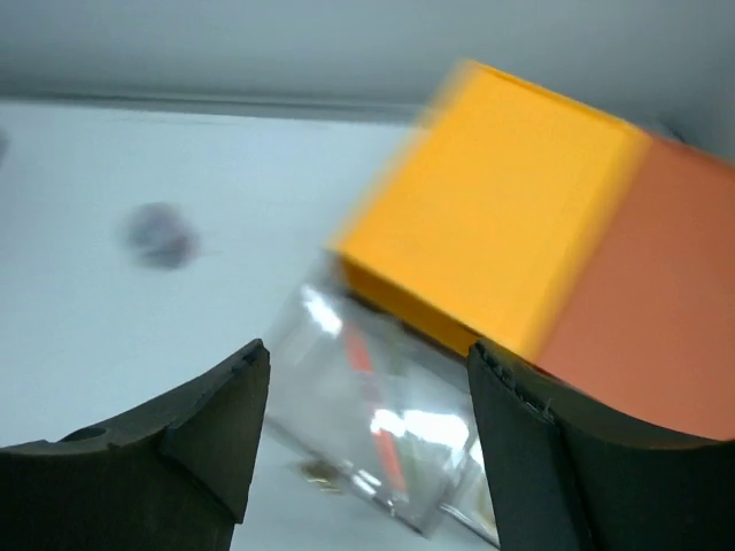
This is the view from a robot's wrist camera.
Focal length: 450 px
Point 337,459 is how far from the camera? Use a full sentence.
The camera sees point 337,459 at a depth of 429 millimetres.
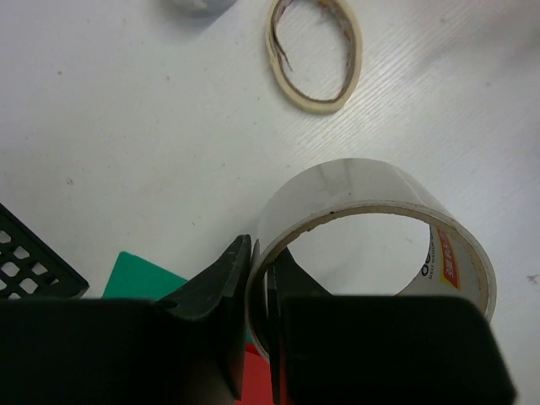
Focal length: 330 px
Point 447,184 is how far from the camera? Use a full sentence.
The camera sees point 447,184 at a depth of 277 millimetres.
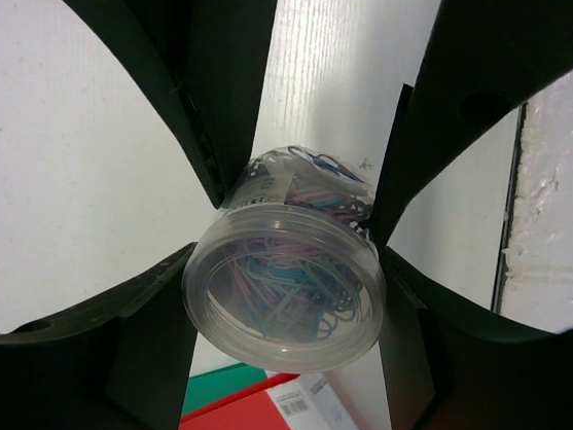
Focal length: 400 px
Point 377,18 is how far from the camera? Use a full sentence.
The camera sees point 377,18 at a depth of 303 millimetres.
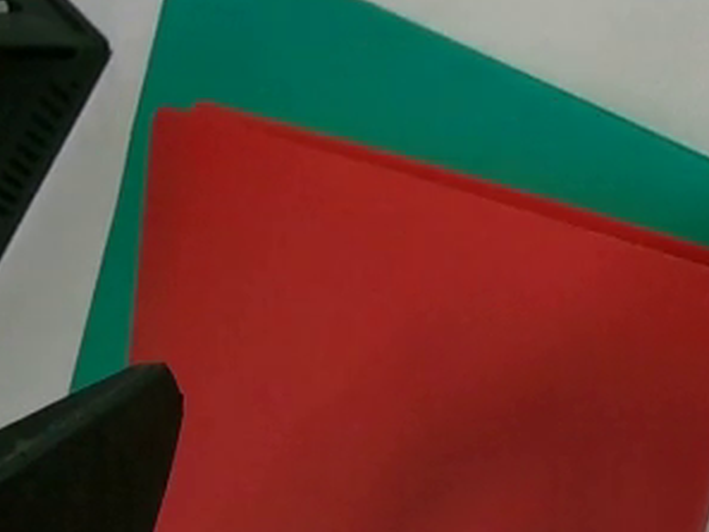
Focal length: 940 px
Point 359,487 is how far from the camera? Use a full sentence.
The camera sees point 359,487 at a depth of 277 millimetres.
